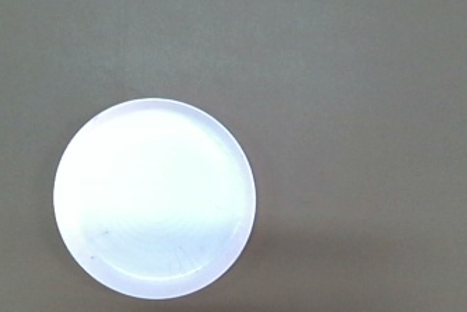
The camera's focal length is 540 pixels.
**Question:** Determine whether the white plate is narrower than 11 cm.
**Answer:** no

